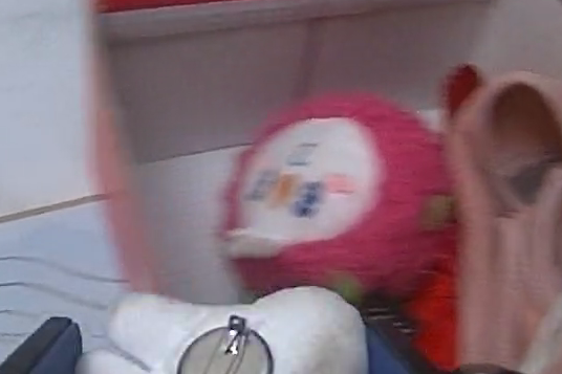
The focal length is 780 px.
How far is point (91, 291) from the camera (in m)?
0.334
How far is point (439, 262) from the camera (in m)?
0.294
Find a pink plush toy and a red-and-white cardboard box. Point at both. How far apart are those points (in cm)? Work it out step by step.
Pink plush toy: pixel (338, 198), depth ≈ 28.2 cm
Red-and-white cardboard box: pixel (198, 61), depth ≈ 33.6 cm
Gap in the image plane ≈ 7.7 cm
Depth gap = 33.6 − 28.2 = 5.4 cm
Total distance = √(gap in the image plane² + depth gap²) = √(7.7² + 5.4²) = 9.4 cm
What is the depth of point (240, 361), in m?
0.131
